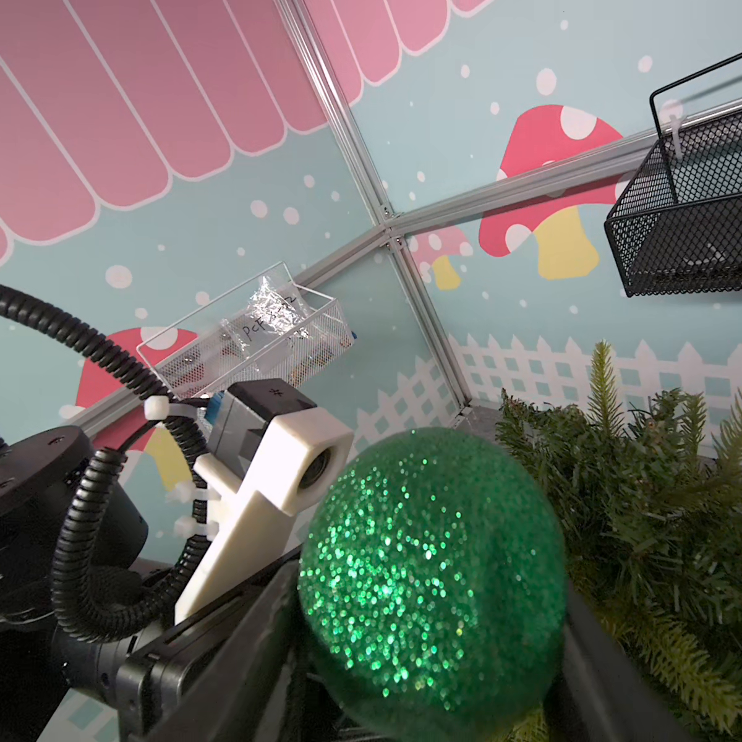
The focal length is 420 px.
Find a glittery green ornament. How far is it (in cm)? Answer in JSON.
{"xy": [433, 580], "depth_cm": 7.0}
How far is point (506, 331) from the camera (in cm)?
83.4
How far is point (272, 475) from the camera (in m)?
0.146
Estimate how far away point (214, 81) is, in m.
0.665
